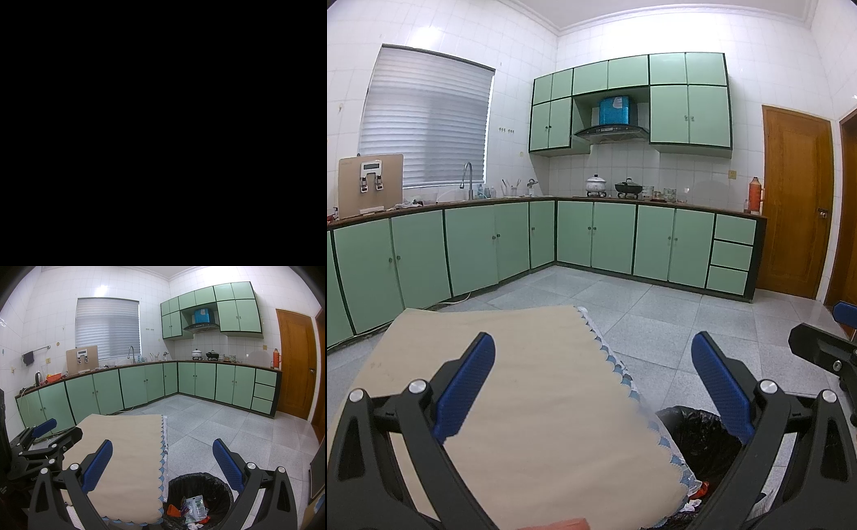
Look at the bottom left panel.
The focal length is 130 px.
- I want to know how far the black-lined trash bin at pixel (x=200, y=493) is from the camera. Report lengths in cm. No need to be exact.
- The camera is separated from the black-lined trash bin at pixel (x=200, y=493) by 55 cm.
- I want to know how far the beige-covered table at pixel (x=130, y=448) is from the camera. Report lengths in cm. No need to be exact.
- The camera is separated from the beige-covered table at pixel (x=130, y=448) by 47 cm.
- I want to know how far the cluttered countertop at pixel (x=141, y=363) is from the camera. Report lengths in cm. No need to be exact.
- The camera is separated from the cluttered countertop at pixel (x=141, y=363) by 209 cm.
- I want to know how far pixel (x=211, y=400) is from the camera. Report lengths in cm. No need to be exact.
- The camera is separated from pixel (x=211, y=400) by 231 cm.
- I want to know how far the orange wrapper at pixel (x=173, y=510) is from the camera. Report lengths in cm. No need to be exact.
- The camera is separated from the orange wrapper at pixel (x=173, y=510) by 44 cm.
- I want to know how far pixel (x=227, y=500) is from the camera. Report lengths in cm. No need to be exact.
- The camera is separated from pixel (x=227, y=500) by 39 cm.
